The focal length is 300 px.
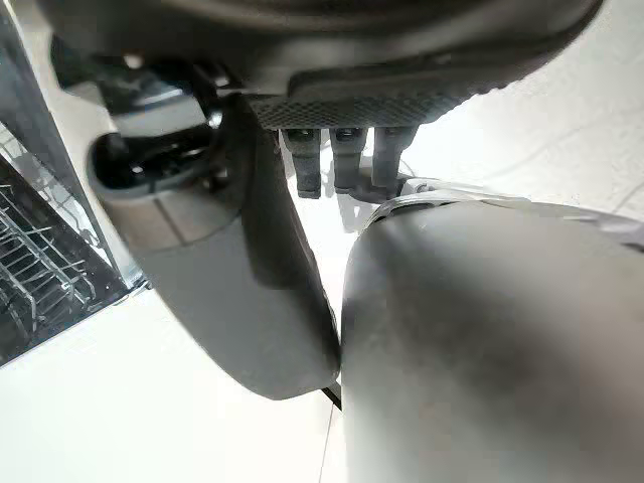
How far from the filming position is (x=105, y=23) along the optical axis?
42 mm

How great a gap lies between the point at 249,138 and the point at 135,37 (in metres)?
0.020

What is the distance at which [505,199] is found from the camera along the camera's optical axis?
0.287 ft

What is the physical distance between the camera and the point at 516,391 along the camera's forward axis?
0.044m

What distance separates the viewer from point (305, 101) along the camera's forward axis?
6.1 cm

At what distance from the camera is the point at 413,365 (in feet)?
0.180

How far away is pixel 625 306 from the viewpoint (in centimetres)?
4.6

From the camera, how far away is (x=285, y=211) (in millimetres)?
65

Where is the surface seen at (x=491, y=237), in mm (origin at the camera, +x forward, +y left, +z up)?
(71, -40, 4)

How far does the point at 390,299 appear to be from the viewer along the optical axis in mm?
69

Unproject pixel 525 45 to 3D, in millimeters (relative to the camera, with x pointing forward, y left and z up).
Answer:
(50, -34, 34)

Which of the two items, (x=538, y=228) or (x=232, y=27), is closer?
(x=232, y=27)

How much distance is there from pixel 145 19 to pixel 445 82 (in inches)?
1.97

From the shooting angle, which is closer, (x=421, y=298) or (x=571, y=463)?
(x=571, y=463)

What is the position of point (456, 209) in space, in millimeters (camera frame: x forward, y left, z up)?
(86, -38, 12)

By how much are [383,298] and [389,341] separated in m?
0.012

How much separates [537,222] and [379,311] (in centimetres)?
4.3

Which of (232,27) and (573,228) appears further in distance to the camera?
(573,228)

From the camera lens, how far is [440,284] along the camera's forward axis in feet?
0.213

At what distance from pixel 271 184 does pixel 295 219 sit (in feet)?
0.039

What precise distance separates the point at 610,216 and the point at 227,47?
4.62 inches
